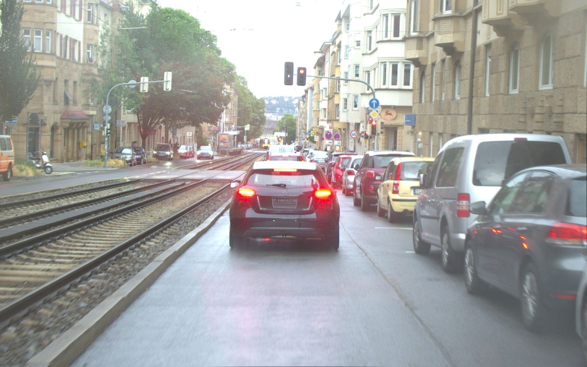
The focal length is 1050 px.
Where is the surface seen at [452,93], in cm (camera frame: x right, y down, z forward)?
(706, -375, 4583)

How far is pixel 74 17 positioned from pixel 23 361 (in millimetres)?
71760

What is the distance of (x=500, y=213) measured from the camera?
36.5ft

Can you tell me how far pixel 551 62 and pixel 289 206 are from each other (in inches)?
577

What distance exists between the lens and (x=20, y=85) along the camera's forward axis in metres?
47.6

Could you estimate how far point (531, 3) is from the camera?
26.7 meters

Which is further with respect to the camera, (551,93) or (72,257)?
(551,93)

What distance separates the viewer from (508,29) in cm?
3202

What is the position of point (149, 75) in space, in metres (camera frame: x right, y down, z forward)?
(-10.46, -7.57, 76.85)

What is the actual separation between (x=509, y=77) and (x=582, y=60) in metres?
8.24

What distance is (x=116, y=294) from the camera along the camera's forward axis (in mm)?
11063

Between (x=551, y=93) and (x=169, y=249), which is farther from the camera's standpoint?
(x=551, y=93)

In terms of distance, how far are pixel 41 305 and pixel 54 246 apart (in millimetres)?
6897

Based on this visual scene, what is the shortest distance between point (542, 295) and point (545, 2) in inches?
746

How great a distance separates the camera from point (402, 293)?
11868 mm

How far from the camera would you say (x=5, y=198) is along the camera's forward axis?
2720 cm

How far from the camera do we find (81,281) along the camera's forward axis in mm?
12482

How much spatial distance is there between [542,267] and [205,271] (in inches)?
213

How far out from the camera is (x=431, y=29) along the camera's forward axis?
5001 cm

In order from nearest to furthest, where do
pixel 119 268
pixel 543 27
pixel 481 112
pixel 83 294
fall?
pixel 83 294 < pixel 119 268 < pixel 543 27 < pixel 481 112

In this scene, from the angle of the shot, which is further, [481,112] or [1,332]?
[481,112]

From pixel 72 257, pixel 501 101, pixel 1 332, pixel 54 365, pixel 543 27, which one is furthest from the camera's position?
pixel 501 101

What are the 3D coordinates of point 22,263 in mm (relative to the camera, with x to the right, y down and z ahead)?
(-3715, 1149, 14470)
